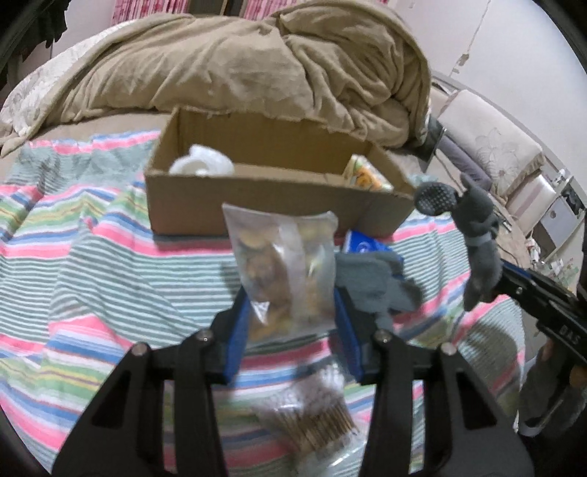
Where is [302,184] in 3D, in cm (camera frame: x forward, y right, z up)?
(15.5, 0.8, 3.7)

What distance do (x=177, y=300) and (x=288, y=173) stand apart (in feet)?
0.654

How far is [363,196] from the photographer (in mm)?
178

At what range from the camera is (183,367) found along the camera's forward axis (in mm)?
57

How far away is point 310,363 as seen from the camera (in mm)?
157

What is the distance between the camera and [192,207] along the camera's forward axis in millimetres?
150

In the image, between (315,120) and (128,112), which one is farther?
(128,112)

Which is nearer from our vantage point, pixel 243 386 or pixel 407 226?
pixel 243 386

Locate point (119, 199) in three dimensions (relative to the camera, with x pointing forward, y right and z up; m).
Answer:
(0.158, -0.156, 0.034)

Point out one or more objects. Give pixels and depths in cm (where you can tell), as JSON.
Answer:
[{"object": "gloves", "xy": [476, 235], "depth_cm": 12.3}, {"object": "blue packet", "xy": [363, 244], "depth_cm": 20.2}, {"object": "colourful packet", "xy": [366, 176], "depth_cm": 23.9}, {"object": "open cardboard box", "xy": [257, 206]}]

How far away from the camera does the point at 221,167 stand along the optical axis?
0.190 meters

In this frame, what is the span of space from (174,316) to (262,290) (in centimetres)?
7.5

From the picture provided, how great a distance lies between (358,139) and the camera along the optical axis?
27.1 cm

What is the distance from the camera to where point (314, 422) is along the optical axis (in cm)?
11.0

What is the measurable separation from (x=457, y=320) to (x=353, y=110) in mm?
477

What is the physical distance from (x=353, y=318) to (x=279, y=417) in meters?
0.092

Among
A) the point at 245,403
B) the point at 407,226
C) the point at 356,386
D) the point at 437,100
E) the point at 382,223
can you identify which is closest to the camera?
the point at 245,403

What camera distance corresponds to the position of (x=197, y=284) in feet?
0.507
